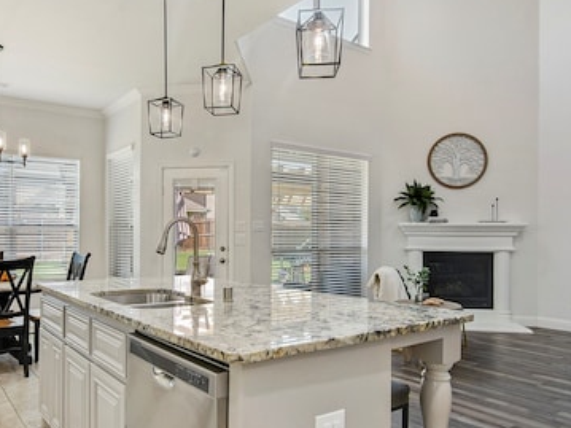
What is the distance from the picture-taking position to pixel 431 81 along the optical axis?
7242 mm

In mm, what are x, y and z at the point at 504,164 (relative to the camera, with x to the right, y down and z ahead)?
(2875, -633, 6769)

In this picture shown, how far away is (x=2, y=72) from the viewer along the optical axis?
4.69 metres

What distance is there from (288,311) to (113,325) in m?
0.74

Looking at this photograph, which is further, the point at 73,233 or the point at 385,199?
the point at 385,199

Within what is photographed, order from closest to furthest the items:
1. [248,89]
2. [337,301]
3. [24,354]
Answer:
[337,301]
[24,354]
[248,89]

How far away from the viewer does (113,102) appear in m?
5.92

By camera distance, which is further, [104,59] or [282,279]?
[282,279]

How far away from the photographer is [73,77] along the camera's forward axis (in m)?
4.96

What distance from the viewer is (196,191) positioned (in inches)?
217

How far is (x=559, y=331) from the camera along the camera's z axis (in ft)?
20.2

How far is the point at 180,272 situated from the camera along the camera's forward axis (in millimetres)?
5404

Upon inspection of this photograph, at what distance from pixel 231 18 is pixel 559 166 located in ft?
15.5

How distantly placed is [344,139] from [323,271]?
1874 mm

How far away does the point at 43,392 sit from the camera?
2.69 meters

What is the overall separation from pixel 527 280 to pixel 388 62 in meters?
3.67

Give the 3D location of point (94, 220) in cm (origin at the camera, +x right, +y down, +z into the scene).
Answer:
(-272, 9, 627)

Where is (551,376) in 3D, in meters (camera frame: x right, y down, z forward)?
(2.24, 1.41, 4.27)

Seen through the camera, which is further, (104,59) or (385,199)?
(385,199)

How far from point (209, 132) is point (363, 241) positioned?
289cm

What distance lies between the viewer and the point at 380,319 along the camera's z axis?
175 cm

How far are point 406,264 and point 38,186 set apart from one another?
5241 millimetres

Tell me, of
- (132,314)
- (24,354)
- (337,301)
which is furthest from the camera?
(24,354)
